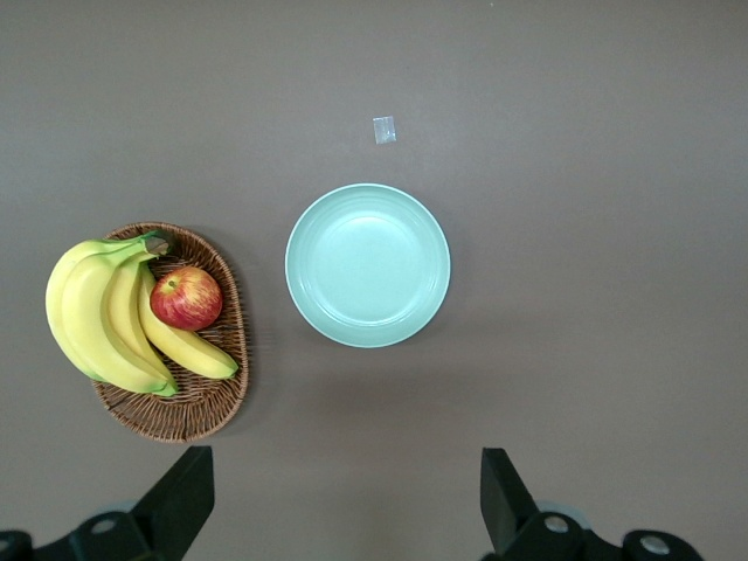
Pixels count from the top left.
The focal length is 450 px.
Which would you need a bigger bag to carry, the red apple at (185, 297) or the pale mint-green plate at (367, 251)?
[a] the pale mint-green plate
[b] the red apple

a

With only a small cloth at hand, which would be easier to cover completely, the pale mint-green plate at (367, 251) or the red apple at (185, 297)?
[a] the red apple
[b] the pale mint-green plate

a

